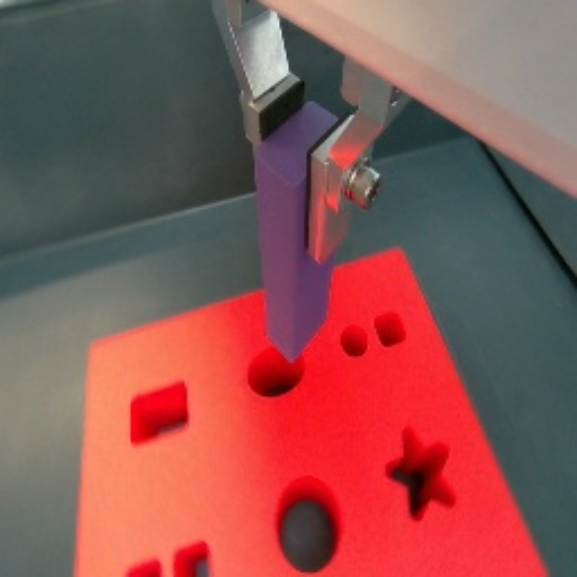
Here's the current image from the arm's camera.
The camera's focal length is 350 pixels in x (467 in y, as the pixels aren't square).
Which of these is closer to the viewer: the bar at (x=289, y=237) or the point at (x=231, y=503)? Answer in a sentence.
Of the bar at (x=289, y=237) and the point at (x=231, y=503), nearest the camera position is the bar at (x=289, y=237).
Estimate how far from the lens the point at (x=483, y=424) is. Answer in a sentence.
Looking through the camera, the point at (x=483, y=424) is about 10.0 inches away.
How far back from the lens is the point at (x=336, y=375)? Answer in a sentence.
The point at (x=336, y=375) lies at roughly 8.7 inches from the camera.
Please report the distance between the lens and the point at (x=41, y=129). Answer in a sentence.
The distance from the camera to the point at (x=41, y=129) is 11.7 inches.
As seen in the photo, which lies farther from the camera: the point at (x=332, y=66) or the point at (x=25, y=521)? Answer in a sentence.
Of the point at (x=332, y=66) and the point at (x=25, y=521), the more remote from the camera is the point at (x=332, y=66).
